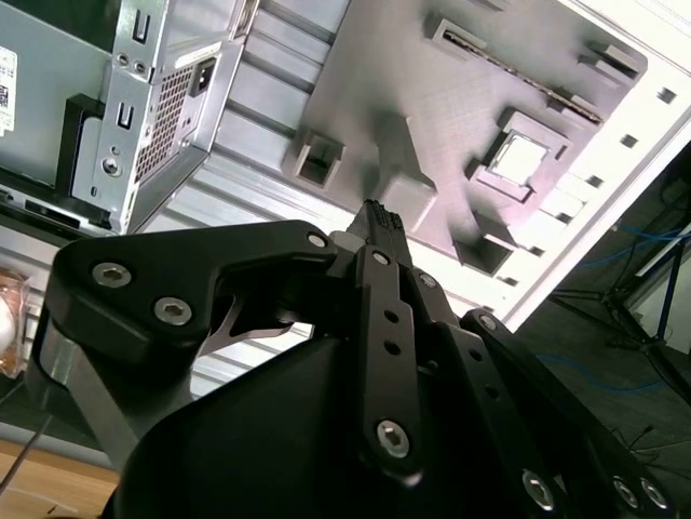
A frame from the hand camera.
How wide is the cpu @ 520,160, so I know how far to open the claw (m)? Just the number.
0.03
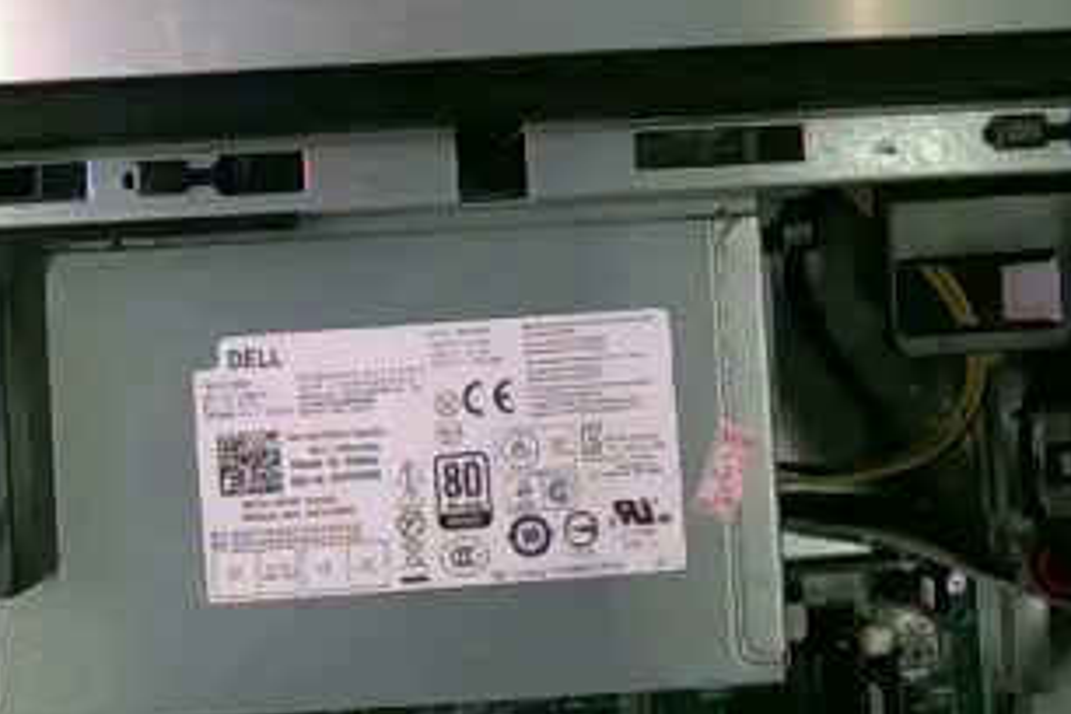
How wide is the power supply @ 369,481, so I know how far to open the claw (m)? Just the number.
0.08
